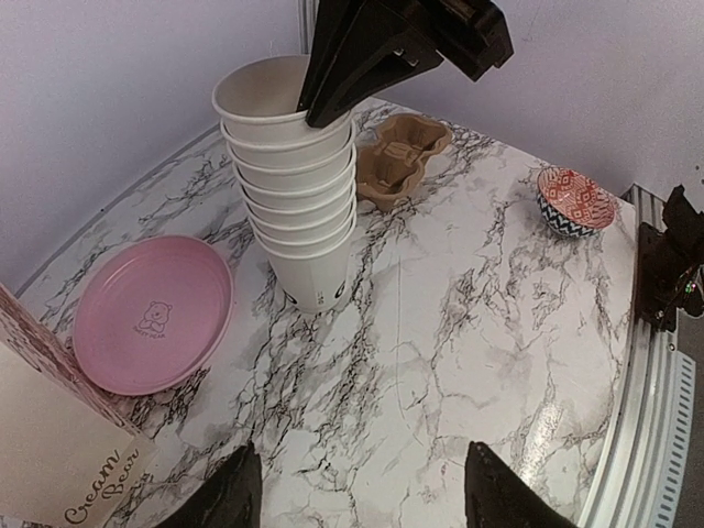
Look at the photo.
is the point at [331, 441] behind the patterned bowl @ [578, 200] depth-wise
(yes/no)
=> No
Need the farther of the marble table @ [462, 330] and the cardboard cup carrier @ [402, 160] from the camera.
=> cardboard cup carrier
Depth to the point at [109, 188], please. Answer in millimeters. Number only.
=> 488
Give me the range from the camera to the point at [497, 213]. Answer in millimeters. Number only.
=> 476
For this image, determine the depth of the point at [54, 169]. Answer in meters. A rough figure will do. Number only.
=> 0.39
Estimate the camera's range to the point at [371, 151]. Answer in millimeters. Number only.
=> 489
